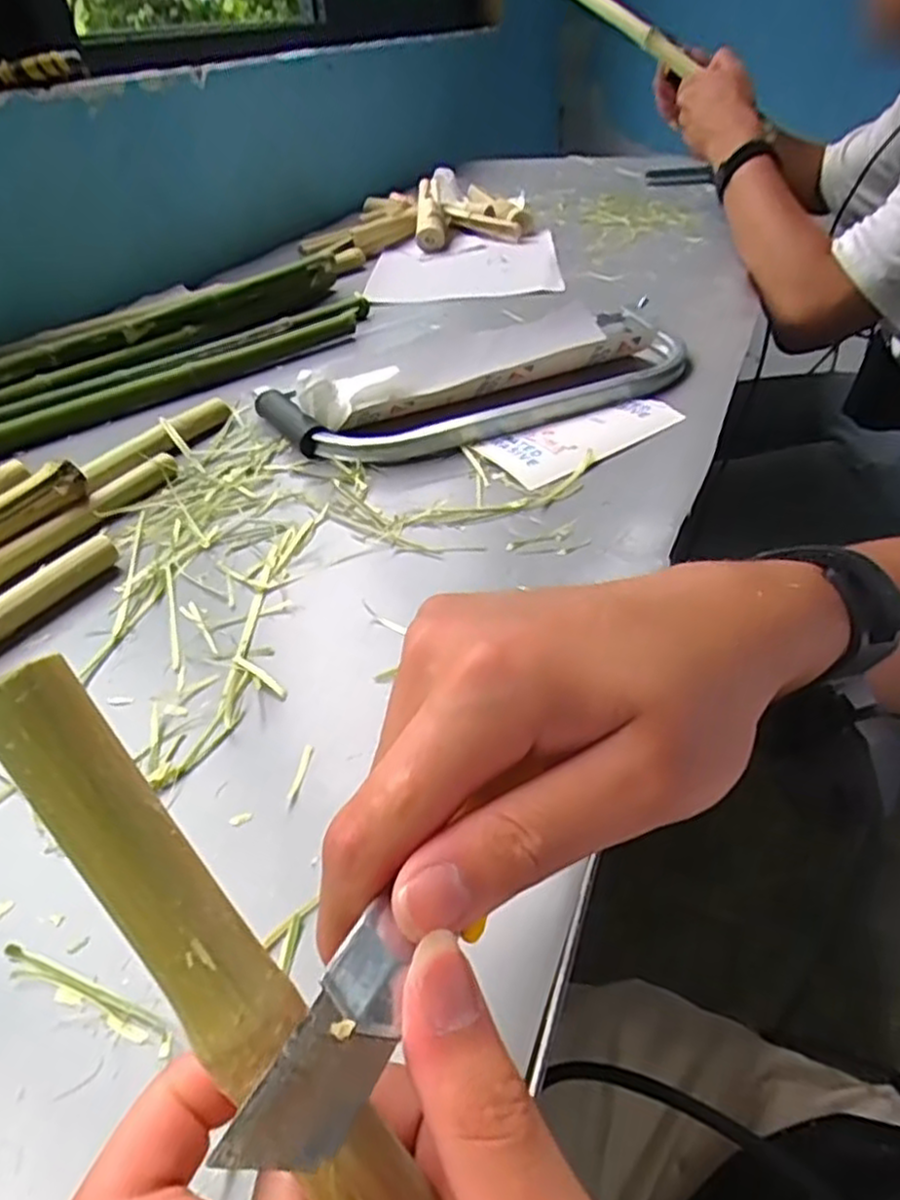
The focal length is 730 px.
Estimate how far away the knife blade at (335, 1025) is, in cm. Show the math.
Edge pixels: (387, 895), (215, 1168)
Actual size ≈ 6.1 cm
Apparent size = √((387 - 215)² + (1168 - 895)²) = 323 px
Depth = focal length × actual size / apparent size = 730 × 6.1 / 323 = 13.8 cm
